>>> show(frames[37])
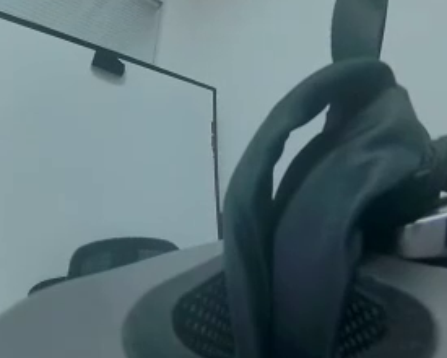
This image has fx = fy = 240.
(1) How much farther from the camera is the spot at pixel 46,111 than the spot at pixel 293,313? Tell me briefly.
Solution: Close to 0.609 meters.
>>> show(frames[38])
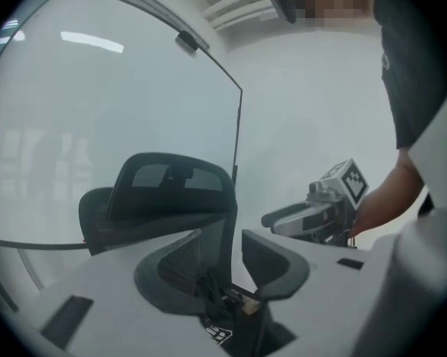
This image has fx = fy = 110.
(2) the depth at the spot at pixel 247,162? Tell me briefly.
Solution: Around 0.877 meters.
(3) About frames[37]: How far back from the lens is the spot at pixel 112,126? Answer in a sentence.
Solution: It's roughly 0.846 meters from the lens.
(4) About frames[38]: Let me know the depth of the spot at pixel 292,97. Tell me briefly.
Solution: Roughly 0.694 meters.
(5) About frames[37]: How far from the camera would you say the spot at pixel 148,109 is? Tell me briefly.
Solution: Roughly 0.937 meters.
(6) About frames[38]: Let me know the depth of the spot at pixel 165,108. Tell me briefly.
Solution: 0.351 meters from the camera.
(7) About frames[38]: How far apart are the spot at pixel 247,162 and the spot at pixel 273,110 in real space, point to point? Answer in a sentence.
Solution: It's about 0.470 meters.
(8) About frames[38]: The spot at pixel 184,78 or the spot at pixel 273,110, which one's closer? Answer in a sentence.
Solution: The spot at pixel 184,78 is closer.
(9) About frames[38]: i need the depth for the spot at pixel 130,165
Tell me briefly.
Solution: Around 0.206 meters.
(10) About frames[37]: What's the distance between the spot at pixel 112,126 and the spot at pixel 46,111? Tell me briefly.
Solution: 0.226 meters
